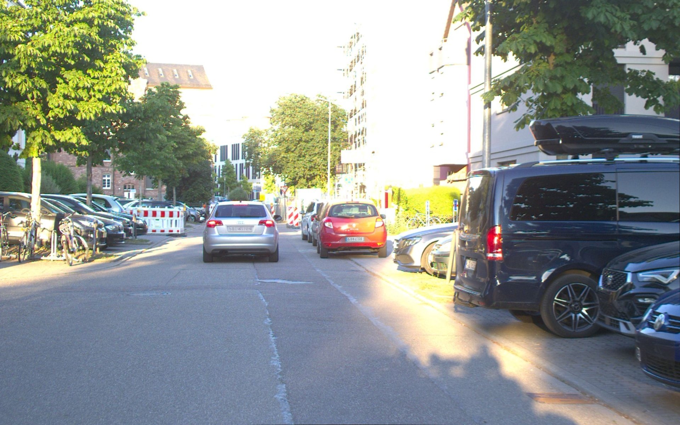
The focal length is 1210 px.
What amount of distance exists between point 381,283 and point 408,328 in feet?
26.4

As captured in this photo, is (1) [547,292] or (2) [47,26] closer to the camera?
(1) [547,292]

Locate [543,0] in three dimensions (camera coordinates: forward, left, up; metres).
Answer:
(17.72, -3.00, 3.02)

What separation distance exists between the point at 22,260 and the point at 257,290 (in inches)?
350

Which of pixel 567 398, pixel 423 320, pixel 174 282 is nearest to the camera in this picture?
pixel 567 398

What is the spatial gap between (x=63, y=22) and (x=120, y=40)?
2291 millimetres

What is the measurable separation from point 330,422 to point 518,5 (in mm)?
11084

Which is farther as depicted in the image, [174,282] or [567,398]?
[174,282]

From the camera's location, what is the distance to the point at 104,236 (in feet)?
101

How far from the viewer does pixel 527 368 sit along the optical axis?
456 inches

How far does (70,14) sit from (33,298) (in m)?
11.1

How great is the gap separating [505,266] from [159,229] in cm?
2940

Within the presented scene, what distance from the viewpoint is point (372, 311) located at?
55.7ft

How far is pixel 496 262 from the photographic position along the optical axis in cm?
1300

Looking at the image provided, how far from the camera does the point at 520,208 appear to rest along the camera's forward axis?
42.7 ft

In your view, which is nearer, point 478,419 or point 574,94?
point 478,419

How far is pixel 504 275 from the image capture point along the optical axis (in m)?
12.9

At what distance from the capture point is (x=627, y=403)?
937 cm

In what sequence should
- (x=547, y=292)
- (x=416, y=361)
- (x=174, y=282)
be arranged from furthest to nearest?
(x=174, y=282) → (x=547, y=292) → (x=416, y=361)

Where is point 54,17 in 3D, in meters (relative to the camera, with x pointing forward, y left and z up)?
(27.19, 6.35, 4.24)

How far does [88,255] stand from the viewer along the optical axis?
28631 mm

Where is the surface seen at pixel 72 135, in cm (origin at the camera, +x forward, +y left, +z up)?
(2867, 628, 171)

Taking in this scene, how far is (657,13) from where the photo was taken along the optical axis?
58.5 ft
